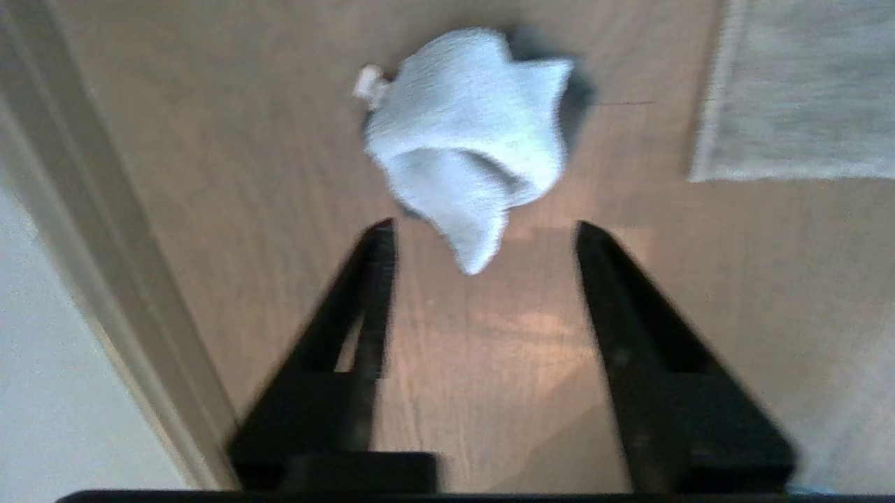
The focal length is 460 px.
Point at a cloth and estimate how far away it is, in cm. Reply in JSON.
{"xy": [468, 140], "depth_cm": 22.5}
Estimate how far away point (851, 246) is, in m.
0.341
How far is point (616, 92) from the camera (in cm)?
28.5
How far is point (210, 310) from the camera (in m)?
0.387
